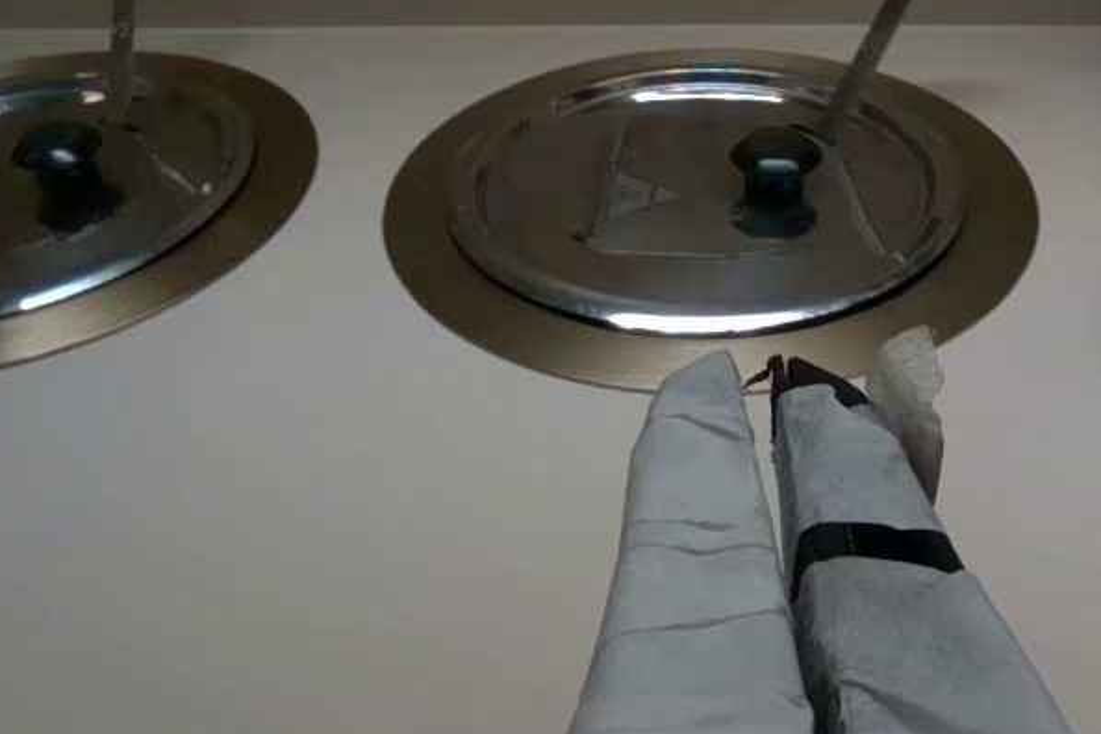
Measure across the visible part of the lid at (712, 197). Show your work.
Real span ≈ 23.2 cm
Edge pixels: (451, 220), (962, 177)
Apparent span = √((962 - 451)² + (220 - 177)²) = 513 px
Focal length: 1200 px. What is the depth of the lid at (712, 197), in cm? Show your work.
Distance from the camera = focal length × real span / apparent span = 1200 × 23.2 / 513 = 54.3 cm
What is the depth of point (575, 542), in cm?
39.3
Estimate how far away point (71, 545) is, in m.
0.394
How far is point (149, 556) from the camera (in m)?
0.389
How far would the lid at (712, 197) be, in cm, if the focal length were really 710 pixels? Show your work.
Distance from the camera = focal length × real span / apparent span = 710 × 23.2 / 513 = 32.1 cm
